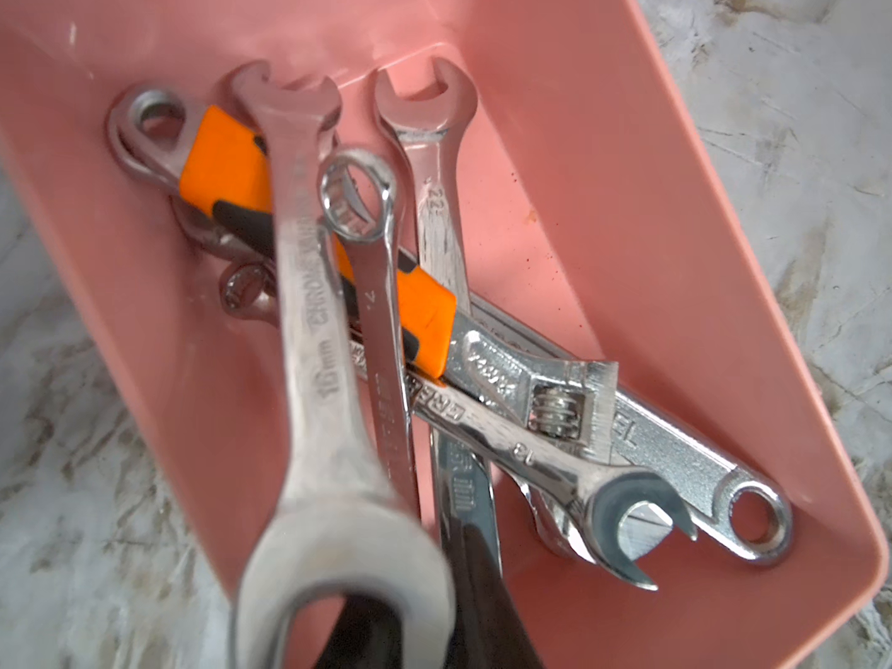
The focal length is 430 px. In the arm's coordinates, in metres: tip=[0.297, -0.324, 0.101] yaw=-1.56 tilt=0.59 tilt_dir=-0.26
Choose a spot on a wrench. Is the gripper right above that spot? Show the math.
Wrench: at (372, 544)
Going straight down, the gripper lands at: (394, 452)
Gap right in the image ~ -0.015 m
Gap up in the image ~ 0.013 m, after correcting for the viewing angle (in raw pixels, the point is below the landing spot)
Image right, in the arm's axes = (cos(yaw), sin(yaw)) = (cos(-1.56), sin(-1.56)) = (0.011, -1.000)
Image up, in the arm's axes = (-sin(yaw), cos(yaw)) = (1.000, 0.011)
Move = gap right * image right + gap up * image up = -0.015 * (0.011, -1.000) + 0.013 * (1.000, 0.011) = (0.013, 0.015) m
New position = tip + move = (0.297, -0.324) + (0.013, 0.015) = (0.310, -0.309) m
Length of the move = sqrt(0.013**2 + 0.015**2) = 0.01985 m
Lined up (within 0.02 m)? 0.01985 < 0.02, so yes
